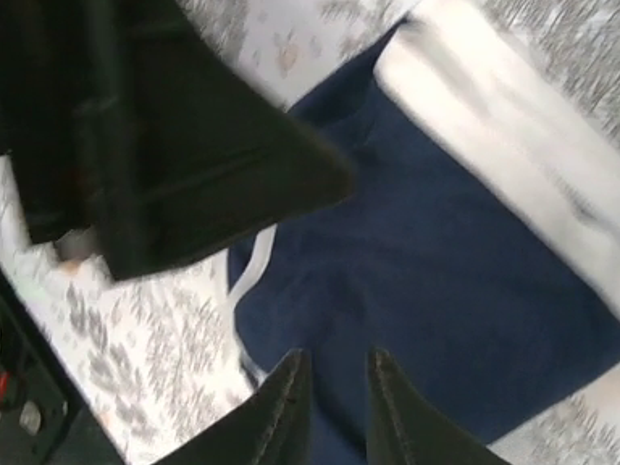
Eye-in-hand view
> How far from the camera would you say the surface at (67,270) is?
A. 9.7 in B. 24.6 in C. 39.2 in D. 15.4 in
D
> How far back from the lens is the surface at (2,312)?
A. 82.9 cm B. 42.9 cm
B
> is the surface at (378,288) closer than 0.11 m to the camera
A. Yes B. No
B
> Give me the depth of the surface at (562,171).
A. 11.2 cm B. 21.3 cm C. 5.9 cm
B
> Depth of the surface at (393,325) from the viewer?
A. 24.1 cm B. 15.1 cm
A
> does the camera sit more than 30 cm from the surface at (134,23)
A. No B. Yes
A
